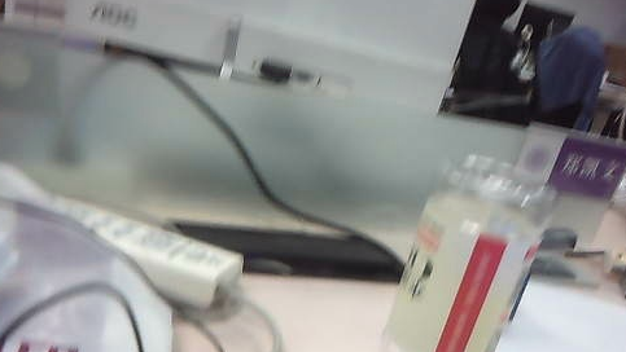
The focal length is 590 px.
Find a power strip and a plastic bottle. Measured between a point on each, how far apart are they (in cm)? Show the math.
Power strip: at (187, 269), depth: about 46.6 cm
Plastic bottle: at (481, 225), depth: about 29.7 cm
Gap in the image plane: about 18.5 cm
Depth gap = 46.6 - 29.7 = 16.9 cm
Distance = sqrt(gap in the image plane^2 + depth gap^2) = sqrt(18.5^2 + 16.9^2) = 25.1 cm
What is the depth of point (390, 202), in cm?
75.9
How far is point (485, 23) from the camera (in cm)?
229.1
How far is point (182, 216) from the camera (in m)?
0.665
